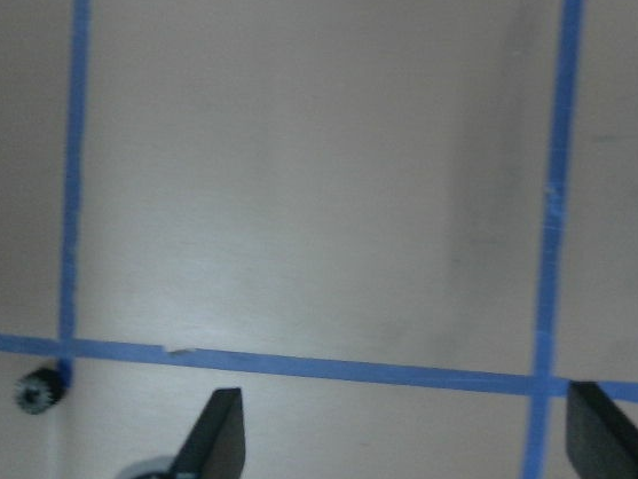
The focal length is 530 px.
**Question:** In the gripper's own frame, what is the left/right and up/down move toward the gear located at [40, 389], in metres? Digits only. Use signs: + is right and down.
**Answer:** (-0.179, 0.051)

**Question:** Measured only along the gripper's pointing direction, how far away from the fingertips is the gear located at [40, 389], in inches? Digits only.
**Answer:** 4.3

